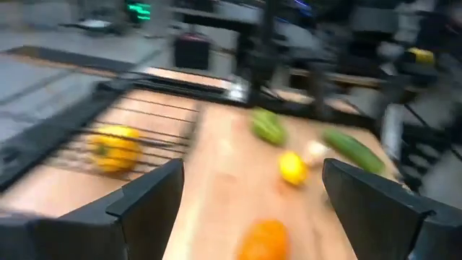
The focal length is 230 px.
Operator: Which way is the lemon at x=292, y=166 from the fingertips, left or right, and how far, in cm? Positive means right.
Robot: 10
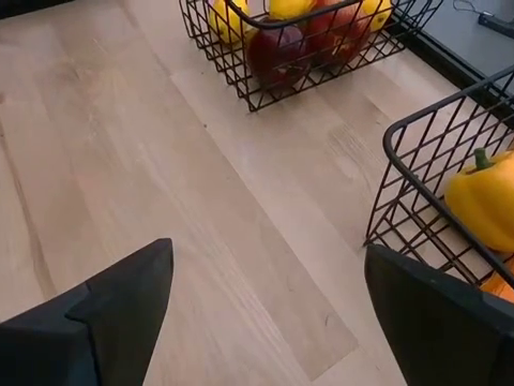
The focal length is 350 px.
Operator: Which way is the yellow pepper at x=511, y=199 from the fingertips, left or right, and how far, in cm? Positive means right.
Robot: 20
